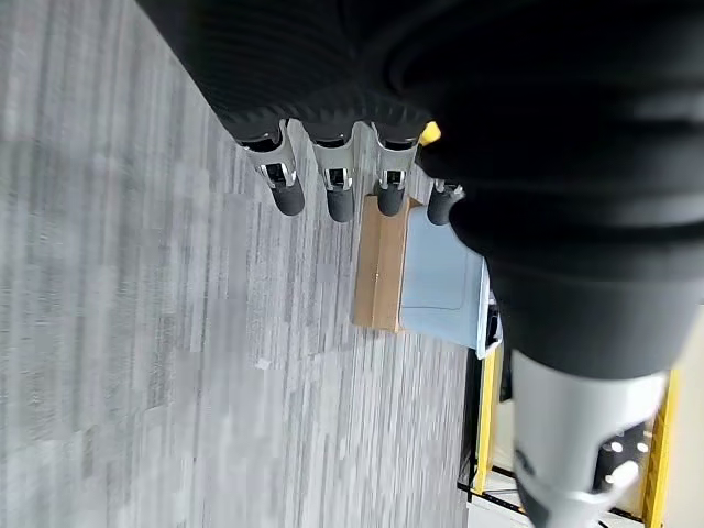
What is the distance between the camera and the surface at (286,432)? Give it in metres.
About 0.813 m

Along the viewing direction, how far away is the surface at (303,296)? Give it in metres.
About 0.815 m

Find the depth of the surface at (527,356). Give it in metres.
About 0.063 m

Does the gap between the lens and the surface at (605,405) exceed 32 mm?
Yes

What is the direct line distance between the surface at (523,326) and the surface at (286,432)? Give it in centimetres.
About 85.1 cm

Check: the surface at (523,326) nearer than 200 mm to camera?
Yes

